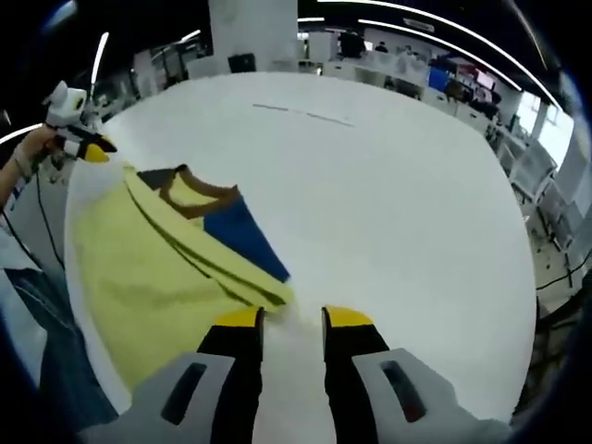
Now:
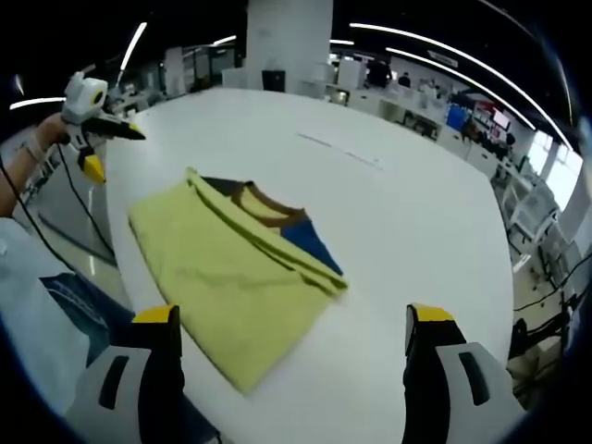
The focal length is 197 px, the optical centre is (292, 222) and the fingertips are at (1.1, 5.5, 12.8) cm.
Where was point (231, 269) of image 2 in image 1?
[148, 280]
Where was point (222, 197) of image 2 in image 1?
[150, 191]
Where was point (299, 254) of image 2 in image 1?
[215, 256]
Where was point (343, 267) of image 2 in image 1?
[289, 265]
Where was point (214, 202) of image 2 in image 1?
[138, 199]
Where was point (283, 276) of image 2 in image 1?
[200, 286]
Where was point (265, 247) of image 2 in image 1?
[181, 248]
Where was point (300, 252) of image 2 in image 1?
[220, 249]
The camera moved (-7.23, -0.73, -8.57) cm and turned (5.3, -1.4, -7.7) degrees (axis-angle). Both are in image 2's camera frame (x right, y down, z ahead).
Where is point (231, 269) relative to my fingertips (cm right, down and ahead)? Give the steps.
Match in image 1: (148, 280)
Lens distortion: too large to triangulate
Depth by eye: about 23.2 cm
Right of the camera: about -7.6 cm
Down from the camera: about 5.9 cm
From the fingertips = (right, down, depth) - fingertips = (-7.6, 5.9, 23.2) - (1.1, 5.5, 12.8) = (-8.7, 0.4, 10.4) cm
Between the fingers? no
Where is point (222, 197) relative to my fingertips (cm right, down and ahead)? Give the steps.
Match in image 1: (150, 191)
Lens distortion: too large to triangulate
Depth by eye: about 31.5 cm
Right of the camera: about -11.9 cm
Down from the camera: about -4.2 cm
From the fingertips = (right, down, depth) - fingertips = (-11.9, -4.2, 31.5) - (1.1, 5.5, 12.8) = (-13.0, -9.7, 18.7) cm
Between the fingers? no
